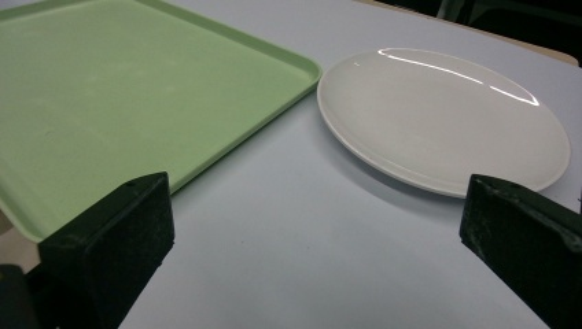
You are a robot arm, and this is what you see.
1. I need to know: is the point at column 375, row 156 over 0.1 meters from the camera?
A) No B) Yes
B
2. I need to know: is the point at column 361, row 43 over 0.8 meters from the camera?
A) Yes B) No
B
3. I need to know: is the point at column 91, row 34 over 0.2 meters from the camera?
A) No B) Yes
B
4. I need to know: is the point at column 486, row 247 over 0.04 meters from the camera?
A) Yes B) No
A
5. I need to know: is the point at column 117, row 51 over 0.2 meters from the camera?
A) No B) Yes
B
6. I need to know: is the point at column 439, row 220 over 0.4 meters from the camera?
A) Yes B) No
B
